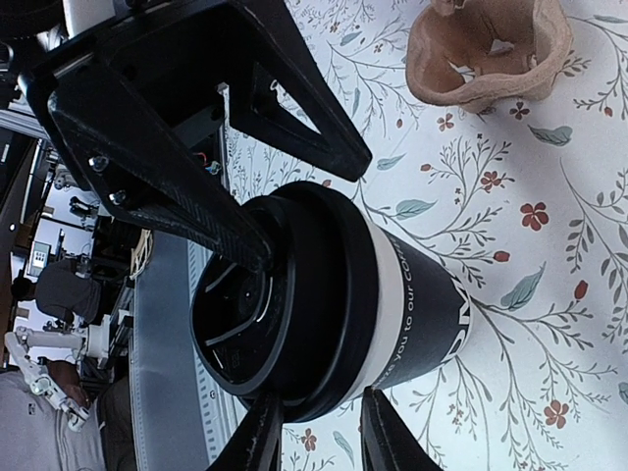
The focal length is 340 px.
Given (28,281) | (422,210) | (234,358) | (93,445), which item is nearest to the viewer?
(234,358)

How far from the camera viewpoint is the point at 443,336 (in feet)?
0.435

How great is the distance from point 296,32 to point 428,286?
0.107 metres

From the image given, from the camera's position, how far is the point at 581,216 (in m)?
0.134

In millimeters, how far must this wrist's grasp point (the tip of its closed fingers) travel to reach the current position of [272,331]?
27

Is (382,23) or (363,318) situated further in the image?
(382,23)

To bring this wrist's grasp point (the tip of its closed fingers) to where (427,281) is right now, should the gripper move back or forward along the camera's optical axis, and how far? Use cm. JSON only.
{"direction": "forward", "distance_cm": 2.7}

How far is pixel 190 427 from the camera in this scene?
1.256 feet

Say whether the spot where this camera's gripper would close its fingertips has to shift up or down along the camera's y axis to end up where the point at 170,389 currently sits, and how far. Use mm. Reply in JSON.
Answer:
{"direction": "down", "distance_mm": 197}

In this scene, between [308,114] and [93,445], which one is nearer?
[308,114]

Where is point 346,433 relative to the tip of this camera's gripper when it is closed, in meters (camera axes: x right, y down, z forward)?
(0.021, 0.090, 0.115)

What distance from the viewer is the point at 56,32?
0.104 meters

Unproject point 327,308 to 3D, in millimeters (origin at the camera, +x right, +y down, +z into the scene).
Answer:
(3, 20, 89)

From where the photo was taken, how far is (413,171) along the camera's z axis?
0.226 m

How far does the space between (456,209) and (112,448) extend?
106.9cm

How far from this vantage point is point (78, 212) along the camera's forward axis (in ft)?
10.013

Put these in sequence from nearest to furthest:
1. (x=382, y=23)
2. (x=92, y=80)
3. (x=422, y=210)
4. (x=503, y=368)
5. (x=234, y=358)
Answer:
1. (x=92, y=80)
2. (x=234, y=358)
3. (x=503, y=368)
4. (x=422, y=210)
5. (x=382, y=23)

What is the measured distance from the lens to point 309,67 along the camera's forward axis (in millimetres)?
108

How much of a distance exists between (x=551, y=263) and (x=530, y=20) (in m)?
0.155

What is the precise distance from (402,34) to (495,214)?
0.196 meters

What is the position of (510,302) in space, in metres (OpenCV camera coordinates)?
(0.104, 0.037, 0.155)

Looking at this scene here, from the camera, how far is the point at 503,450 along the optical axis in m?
0.131

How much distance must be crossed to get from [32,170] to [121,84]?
1.021m

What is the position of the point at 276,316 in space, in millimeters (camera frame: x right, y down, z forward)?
(-11, 24, 95)

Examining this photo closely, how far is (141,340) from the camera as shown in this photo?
2.091ft

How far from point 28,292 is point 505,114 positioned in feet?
10.186
